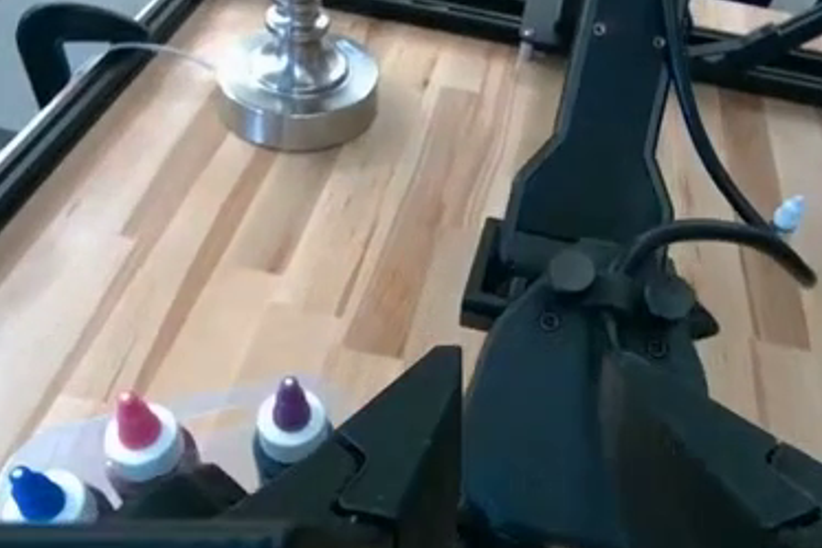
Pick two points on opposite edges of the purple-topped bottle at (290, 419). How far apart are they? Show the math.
True span ≈ 3.2 cm
Edge pixels: (254, 445), (319, 400)
Span in pixels = √((319 - 254)² + (445 - 400)²) = 79 px
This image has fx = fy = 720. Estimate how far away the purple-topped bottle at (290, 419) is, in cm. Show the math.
Depth = focal length × true span / span in pixels = 720 × 3.2 / 79 = 29.2 cm
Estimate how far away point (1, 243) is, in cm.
45.8
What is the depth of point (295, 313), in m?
0.454
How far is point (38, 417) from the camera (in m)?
0.384
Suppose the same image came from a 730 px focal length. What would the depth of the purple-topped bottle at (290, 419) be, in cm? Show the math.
Depth = focal length × true span / span in pixels = 730 × 3.2 / 79 = 29.6 cm
